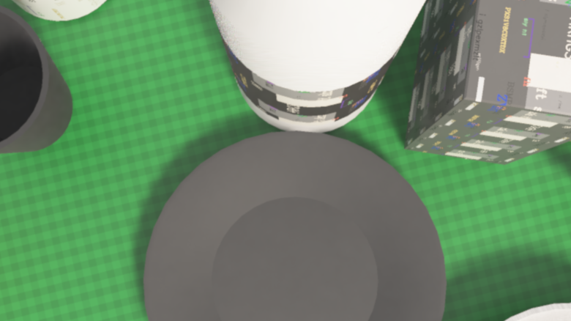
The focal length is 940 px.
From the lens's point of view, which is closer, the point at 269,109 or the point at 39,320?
the point at 269,109

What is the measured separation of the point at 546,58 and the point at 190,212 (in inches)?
9.58

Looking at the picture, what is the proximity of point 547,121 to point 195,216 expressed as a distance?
0.745 ft

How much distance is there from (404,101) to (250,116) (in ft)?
0.300

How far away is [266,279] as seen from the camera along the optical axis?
1.776 ft

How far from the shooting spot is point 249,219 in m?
0.545

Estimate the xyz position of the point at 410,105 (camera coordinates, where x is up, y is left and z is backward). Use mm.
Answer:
(33, -74, -554)

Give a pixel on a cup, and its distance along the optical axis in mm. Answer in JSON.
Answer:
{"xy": [4, 84], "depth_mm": 552}

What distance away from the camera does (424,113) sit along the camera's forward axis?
478 millimetres

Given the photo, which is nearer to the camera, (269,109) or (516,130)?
(516,130)

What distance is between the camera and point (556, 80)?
36.0 cm

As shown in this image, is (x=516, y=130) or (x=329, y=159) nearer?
(x=516, y=130)

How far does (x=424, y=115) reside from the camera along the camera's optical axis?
47.7cm

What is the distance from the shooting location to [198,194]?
535 mm

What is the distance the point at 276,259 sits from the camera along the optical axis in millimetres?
542

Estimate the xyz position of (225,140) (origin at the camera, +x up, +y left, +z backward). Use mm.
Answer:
(12, 35, -553)

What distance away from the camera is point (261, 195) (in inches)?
21.40

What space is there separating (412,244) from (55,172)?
21.3cm
